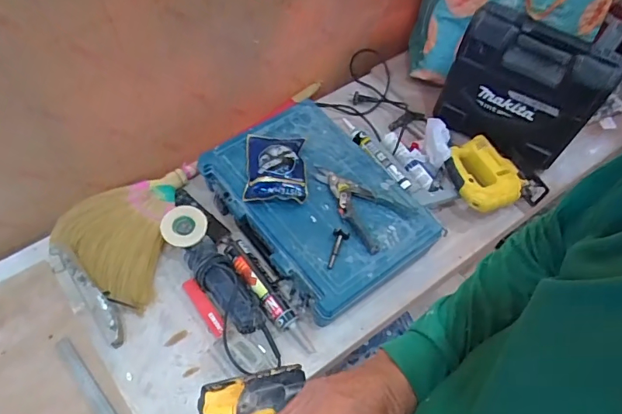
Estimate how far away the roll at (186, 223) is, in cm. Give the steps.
Edges: (159, 226), (207, 226)
Actual size: about 10.1 cm
Size in the image = 207 - 159 = 48 px
Focal length: about 450 px
Distance from the camera = focal length * actual size / size in the image = 450 * 10.1 / 48 = 94.7 cm
